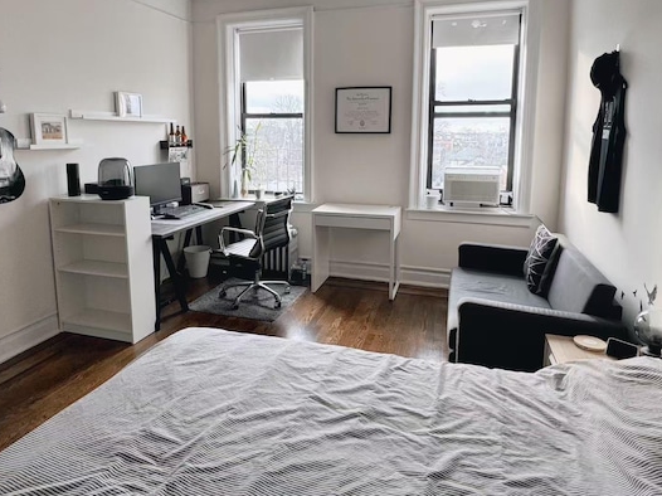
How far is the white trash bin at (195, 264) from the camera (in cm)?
435.2
